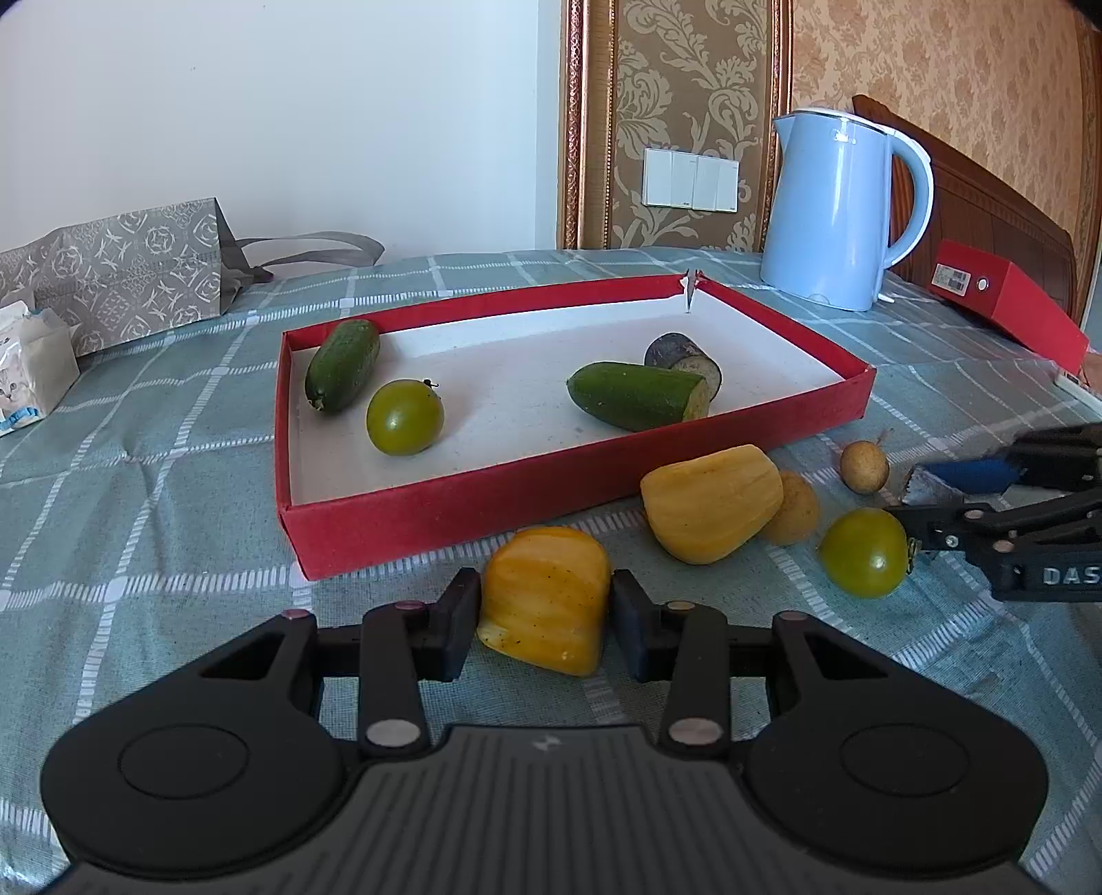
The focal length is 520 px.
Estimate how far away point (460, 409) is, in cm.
26.9
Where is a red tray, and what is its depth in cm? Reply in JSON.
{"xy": [350, 533], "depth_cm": 16.3}
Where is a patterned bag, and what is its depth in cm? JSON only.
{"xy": [124, 277], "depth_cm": 34.1}
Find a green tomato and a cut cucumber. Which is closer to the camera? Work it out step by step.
Green tomato: at (403, 412), depth ≈ 21.6 cm
Cut cucumber: at (629, 396), depth ≈ 23.8 cm
Depths: 21.6 < 23.8
Closer to the camera: green tomato
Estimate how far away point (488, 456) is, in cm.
23.4
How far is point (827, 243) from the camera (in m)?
0.479
